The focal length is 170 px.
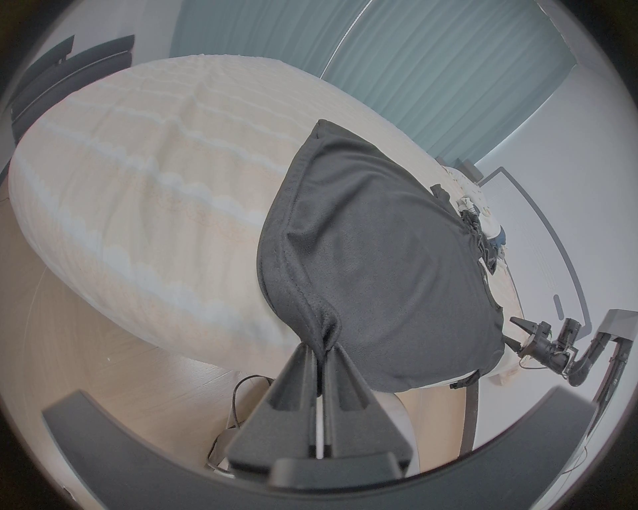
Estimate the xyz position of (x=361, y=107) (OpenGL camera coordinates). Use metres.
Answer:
(0.236, 0.812, -0.748)

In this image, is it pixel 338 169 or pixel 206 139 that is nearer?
pixel 206 139

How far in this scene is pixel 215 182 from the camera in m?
0.129

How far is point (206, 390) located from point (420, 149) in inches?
63.22

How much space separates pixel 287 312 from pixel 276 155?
178 mm

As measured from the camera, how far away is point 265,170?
0.532 feet

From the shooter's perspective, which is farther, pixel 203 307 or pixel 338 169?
pixel 338 169

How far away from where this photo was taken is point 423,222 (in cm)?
27.8

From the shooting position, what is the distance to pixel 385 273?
17.4cm

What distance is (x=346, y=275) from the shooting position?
0.150m

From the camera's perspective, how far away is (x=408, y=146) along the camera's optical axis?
29.10 inches

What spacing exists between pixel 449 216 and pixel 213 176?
20.22 inches

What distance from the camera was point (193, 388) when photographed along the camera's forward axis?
31.7cm

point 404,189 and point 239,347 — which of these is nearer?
point 239,347

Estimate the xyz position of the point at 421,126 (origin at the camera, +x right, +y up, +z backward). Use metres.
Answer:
(0.948, 1.187, -1.204)

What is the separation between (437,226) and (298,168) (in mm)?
300

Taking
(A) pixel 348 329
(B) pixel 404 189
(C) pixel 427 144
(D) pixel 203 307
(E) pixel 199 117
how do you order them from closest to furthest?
1. (D) pixel 203 307
2. (A) pixel 348 329
3. (E) pixel 199 117
4. (B) pixel 404 189
5. (C) pixel 427 144

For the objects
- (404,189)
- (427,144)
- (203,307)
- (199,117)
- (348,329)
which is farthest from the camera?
(427,144)

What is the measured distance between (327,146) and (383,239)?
16.2 centimetres

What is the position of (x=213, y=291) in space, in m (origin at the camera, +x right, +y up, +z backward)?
(-0.065, -0.022, -0.097)

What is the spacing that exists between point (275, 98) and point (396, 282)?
42.5 centimetres

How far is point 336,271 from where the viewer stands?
0.147 m

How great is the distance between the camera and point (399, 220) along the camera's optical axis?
235mm
